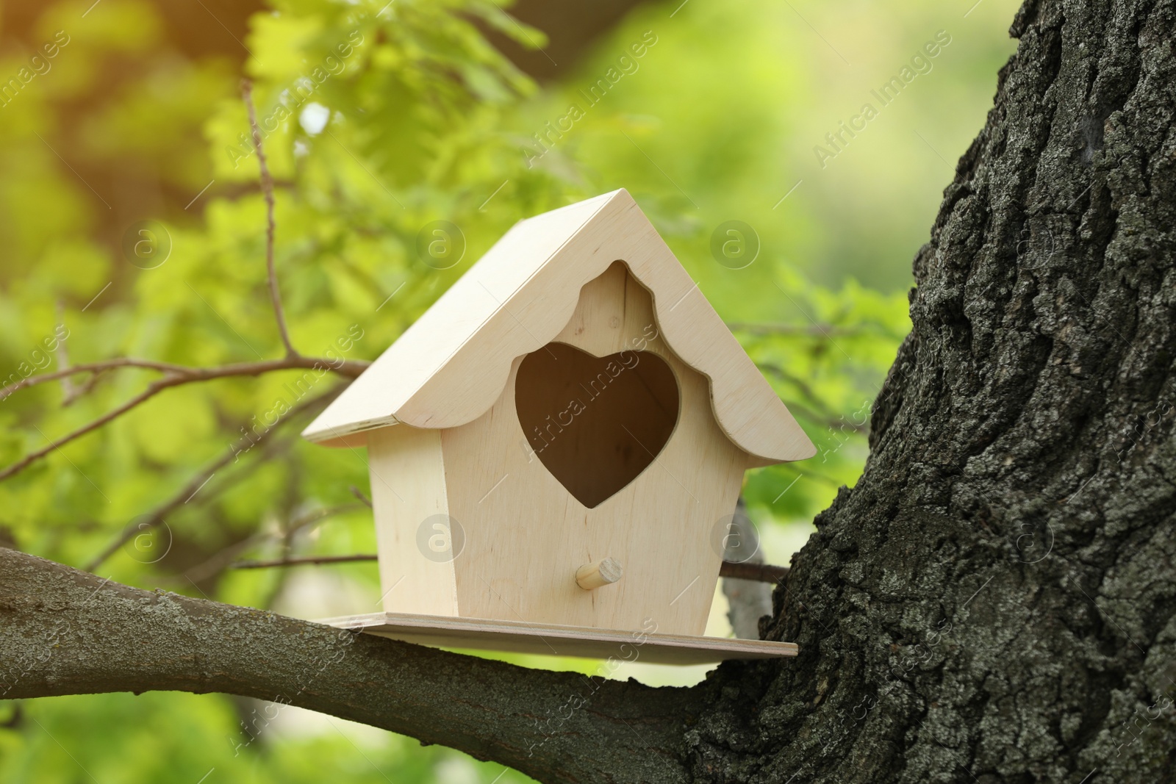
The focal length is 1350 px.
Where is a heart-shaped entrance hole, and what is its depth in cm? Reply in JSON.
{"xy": [595, 415], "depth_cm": 53.7}
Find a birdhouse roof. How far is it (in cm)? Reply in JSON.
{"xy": [535, 313], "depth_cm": 43.3}
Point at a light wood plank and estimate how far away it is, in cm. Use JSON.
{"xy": [560, 641], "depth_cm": 41.2}
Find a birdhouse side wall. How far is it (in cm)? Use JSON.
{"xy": [413, 521], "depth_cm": 45.6}
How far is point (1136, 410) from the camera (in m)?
0.386
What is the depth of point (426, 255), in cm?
66.9
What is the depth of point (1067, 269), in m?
0.405
